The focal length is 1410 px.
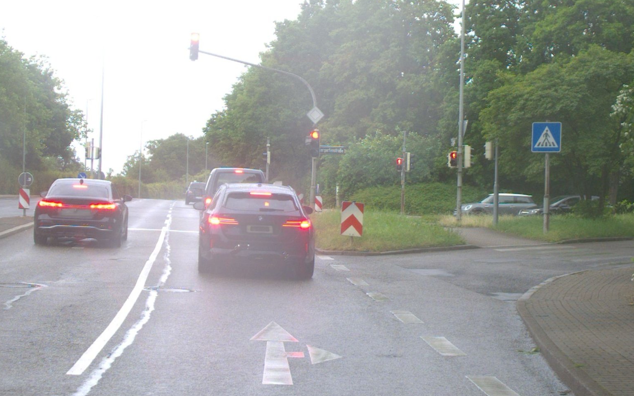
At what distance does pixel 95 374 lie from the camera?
11.2m

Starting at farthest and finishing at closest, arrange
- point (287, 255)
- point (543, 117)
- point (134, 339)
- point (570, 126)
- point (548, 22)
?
point (548, 22) → point (543, 117) → point (570, 126) → point (287, 255) → point (134, 339)

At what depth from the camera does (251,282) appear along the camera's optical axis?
21.8 m

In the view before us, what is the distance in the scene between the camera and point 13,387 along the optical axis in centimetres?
1042

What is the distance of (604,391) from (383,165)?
212 feet

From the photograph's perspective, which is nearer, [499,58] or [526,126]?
[526,126]

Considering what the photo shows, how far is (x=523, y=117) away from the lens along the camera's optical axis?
1657 inches

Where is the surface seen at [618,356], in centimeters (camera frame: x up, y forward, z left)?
(-143, 1284, -274)

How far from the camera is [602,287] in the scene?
72.9 feet

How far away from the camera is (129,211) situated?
1167 inches

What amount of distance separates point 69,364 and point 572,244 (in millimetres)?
26551

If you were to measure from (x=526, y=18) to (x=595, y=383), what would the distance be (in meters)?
66.0

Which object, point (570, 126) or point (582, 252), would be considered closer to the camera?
point (582, 252)

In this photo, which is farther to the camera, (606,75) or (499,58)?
(499,58)

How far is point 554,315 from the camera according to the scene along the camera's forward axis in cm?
1755

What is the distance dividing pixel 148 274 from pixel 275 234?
208 cm

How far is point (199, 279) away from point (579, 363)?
10518 millimetres

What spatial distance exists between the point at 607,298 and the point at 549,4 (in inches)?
2111

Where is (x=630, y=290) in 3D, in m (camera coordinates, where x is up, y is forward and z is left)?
(-1.43, 22.10, -4.90)

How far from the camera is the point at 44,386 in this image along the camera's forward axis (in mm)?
10563

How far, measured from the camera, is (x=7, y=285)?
19359 mm

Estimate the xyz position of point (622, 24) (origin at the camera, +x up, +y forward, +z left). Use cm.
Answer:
(792, 6504, -1407)

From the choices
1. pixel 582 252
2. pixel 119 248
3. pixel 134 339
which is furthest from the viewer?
pixel 582 252
